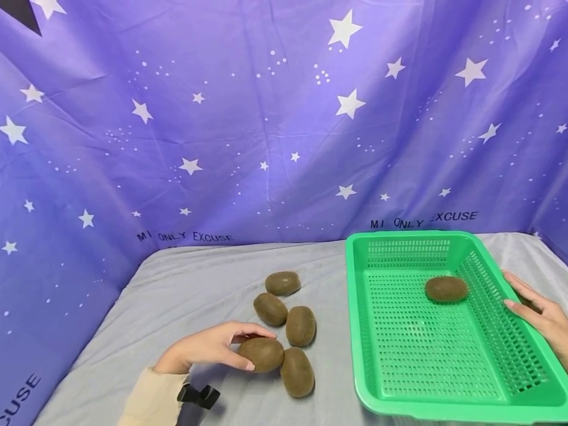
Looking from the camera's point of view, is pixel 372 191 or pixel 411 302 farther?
pixel 372 191

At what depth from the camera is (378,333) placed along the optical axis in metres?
0.494

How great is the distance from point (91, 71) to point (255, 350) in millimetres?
591

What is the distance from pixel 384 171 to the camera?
0.583 m

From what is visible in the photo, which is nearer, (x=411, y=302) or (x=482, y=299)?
(x=482, y=299)

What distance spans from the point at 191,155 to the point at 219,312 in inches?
14.44

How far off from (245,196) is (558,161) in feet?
2.221

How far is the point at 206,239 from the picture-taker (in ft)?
2.453

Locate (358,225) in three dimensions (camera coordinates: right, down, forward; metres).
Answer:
(0.190, 0.036, 0.689)

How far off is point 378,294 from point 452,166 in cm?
33.1

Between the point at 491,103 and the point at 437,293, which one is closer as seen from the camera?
the point at 491,103

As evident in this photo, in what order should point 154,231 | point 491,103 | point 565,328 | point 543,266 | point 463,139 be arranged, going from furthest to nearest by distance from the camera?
point 154,231 > point 543,266 > point 463,139 > point 491,103 > point 565,328

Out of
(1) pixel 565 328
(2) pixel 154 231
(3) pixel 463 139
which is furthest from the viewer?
(2) pixel 154 231

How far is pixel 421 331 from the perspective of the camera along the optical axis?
0.484 meters

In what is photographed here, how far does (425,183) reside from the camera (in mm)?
568

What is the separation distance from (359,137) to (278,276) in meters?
0.360

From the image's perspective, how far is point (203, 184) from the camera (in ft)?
2.070

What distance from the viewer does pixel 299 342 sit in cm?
48.9

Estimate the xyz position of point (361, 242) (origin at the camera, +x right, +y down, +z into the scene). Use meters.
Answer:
(0.166, 0.070, 0.576)

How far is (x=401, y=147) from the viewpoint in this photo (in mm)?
538

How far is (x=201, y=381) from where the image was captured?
48.7 cm

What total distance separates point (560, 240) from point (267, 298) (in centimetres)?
65.3

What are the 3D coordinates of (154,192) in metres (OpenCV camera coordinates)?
(-0.300, -0.053, 0.674)
